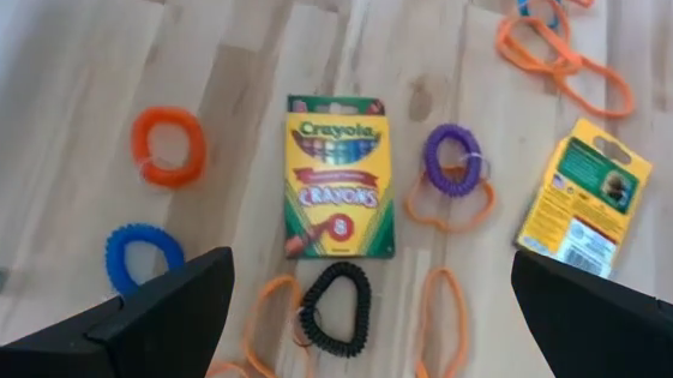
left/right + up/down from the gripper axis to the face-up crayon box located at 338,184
1.1 centimetres to the left, then 2.0 centimetres down.
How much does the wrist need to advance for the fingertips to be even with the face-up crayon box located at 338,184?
15.5 centimetres.
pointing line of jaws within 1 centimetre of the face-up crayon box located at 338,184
No.
